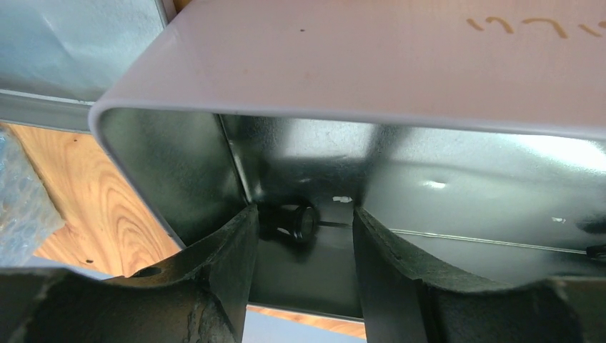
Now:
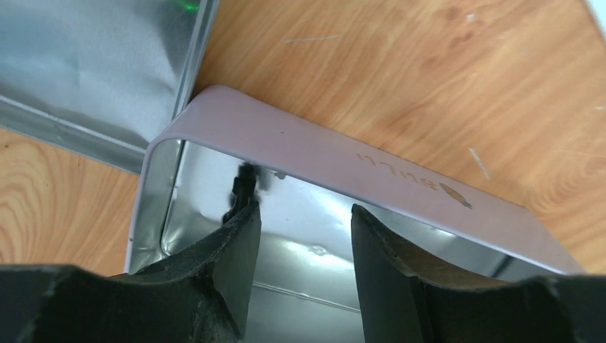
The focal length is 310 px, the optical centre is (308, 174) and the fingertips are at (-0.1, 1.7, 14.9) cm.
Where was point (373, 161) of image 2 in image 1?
[506, 23]
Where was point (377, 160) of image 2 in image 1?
[516, 19]
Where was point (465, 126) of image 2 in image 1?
out of view
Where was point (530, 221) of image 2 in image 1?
out of view
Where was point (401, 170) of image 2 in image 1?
[580, 21]
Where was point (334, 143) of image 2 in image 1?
[419, 13]
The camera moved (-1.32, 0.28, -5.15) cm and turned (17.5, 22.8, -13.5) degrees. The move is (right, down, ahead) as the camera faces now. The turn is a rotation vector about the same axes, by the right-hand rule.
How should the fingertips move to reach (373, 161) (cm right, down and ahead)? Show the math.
In image 1: (506, 23)
Lens distortion: too large to triangulate
Estimated depth: about 13.2 cm
Right of the camera = (x - centre x) * depth / focal length = (373 - 308) * 13.2 / 310 = 2.8 cm
Down from the camera = (y - centre y) * depth / focal length = (161 - 174) * 13.2 / 310 = -0.6 cm
Offset = (right, down, depth) - fingertips = (2.8, -0.6, 13.2) - (-0.1, 1.7, 14.9) = (2.9, -2.3, -1.7) cm
Would the fingertips close on that exact spot? no
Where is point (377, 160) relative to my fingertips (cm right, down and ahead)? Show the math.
In image 1: (516, 19)
Lens distortion: small
With the camera's turn undone = (516, 19) rotated by (-17.5, -22.8, 13.5) degrees = (374, 167)
Parallax in y = 167 - 160 = 7 px, too small to triangulate
Estimated depth: about 13.3 cm
Right of the camera = (x - centre x) * depth / focal length = (377 - 308) * 13.3 / 310 = 3.0 cm
Down from the camera = (y - centre y) * depth / focal length = (160 - 174) * 13.3 / 310 = -0.6 cm
Offset = (right, down, depth) - fingertips = (3.0, -0.6, 13.3) - (-0.1, 1.7, 14.9) = (3.1, -2.3, -1.6) cm
Would the fingertips close on that exact spot? no
